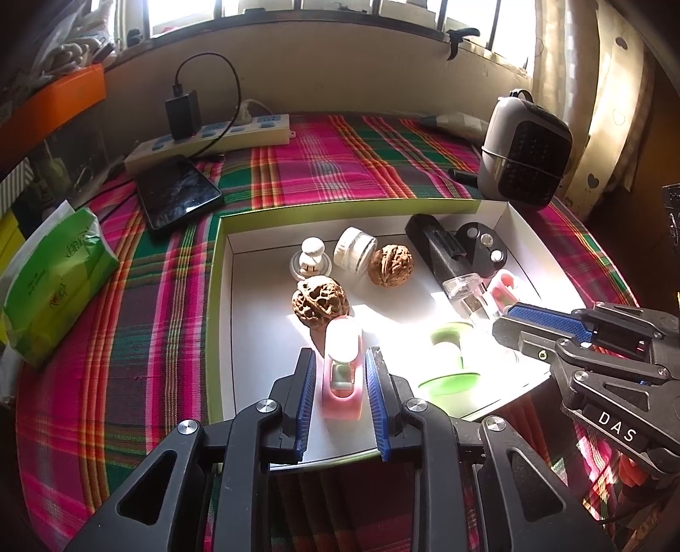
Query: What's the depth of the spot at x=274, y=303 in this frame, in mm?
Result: 158 millimetres
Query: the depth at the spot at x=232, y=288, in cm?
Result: 16 centimetres
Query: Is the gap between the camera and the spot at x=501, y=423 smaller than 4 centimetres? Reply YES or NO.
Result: NO
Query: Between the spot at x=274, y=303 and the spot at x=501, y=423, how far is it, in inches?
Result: 5 inches
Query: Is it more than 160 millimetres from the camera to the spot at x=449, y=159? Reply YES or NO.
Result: YES
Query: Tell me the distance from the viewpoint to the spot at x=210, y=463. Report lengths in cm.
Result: 6 centimetres
